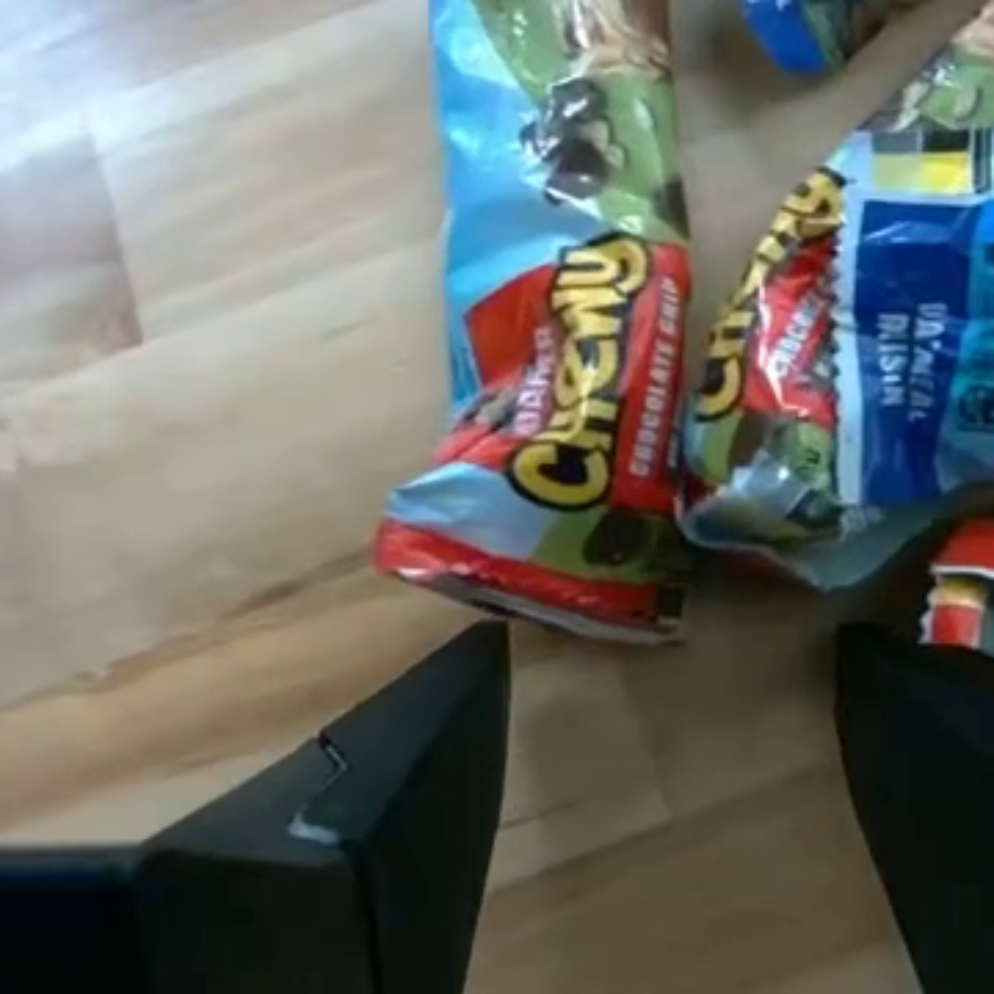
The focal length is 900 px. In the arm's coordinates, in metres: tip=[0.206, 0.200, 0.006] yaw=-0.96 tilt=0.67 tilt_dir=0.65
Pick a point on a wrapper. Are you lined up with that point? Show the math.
Wrapper: at (531, 525)
Where the gripper would land if it went straight down: (671, 664)
Error right in the picture ≈ -0.016 m
Error up in the picture ≈ 0.011 m
Picture right, in the arm's axes = (cos(yaw), sin(yaw)) = (cos(-0.96), sin(-0.96)) = (0.574, -0.819)
Picture up, in the arm's axes = (-sin(yaw), cos(yaw)) = (0.819, 0.574)
Move = error right * picture right + error up * picture up = -0.016 * (0.574, -0.819) + 0.011 * (0.819, 0.574) = (0.000, 0.019) m
New position = tip + move = (0.206, 0.200) + (0.000, 0.019) = (0.206, 0.219) m
Length of the move = sqrt(0.000^2 + 0.019^2) = 0.019 m
Lined up (within 0.02 m)? 0.019 < 0.02, so yes
